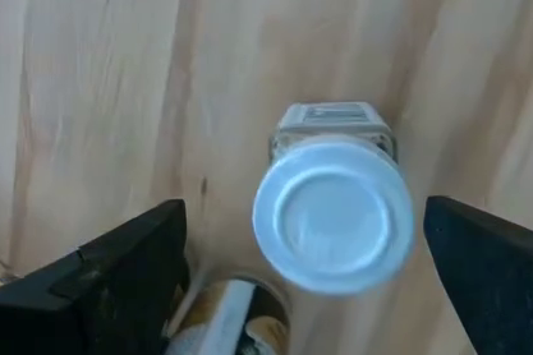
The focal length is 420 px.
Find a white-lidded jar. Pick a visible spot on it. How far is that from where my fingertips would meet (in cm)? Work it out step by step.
Where the fingertips would meet: at (300, 216), depth ~ 11.0 cm
White-lidded jar: at (331, 202), depth ~ 11.3 cm
Ahead = object depth - fingertip depth = 11.3 - 11.0 = 0.3 cm
Right of the fingertips ~ 0.9 cm
Down from the fingertips ~ -0.3 cm
Straight-line distance = sqrt(ahead**2 + right**2 + down**2) = sqrt(0.3**2 + 0.9**2 + (-0.3)**2) = 1.0 cm
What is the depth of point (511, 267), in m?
0.073
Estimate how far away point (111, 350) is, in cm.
6.8
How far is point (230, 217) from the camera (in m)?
0.238
